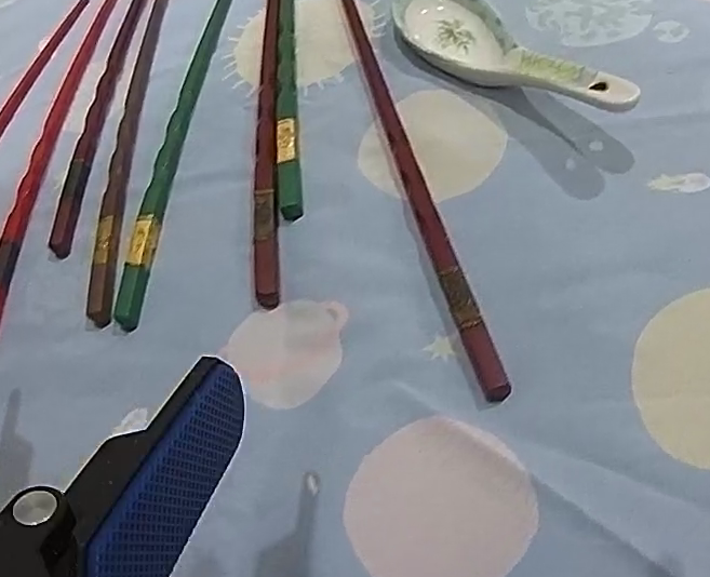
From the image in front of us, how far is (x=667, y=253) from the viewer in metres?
0.179

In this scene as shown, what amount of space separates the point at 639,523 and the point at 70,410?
0.168 meters

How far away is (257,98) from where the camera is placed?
0.827ft

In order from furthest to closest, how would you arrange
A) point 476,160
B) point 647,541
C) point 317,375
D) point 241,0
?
point 241,0
point 476,160
point 317,375
point 647,541

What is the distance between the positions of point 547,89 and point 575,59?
35 millimetres

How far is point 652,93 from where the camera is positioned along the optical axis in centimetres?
21.0

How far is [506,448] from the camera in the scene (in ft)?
0.540

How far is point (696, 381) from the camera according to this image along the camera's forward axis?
0.158 m

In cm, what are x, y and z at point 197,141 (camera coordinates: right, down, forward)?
(-6.1, -5.3, 24.7)

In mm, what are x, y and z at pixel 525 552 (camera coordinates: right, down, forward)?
(37, 65, 149)

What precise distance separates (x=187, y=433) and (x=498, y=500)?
0.087 metres

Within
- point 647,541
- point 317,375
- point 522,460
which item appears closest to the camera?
point 647,541

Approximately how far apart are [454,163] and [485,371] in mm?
75

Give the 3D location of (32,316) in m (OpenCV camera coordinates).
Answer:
(-0.117, 0.014, 0.223)

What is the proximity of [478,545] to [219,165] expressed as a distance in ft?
0.512

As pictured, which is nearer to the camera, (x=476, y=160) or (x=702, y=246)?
(x=702, y=246)

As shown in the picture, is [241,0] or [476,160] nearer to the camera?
[476,160]

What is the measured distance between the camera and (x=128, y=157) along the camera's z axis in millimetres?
249

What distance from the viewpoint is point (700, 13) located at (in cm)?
22.2

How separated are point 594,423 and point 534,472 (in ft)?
0.067

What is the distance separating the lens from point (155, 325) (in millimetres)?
210

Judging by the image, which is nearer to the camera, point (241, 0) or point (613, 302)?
point (613, 302)

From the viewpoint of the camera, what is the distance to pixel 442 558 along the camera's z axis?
0.154 metres
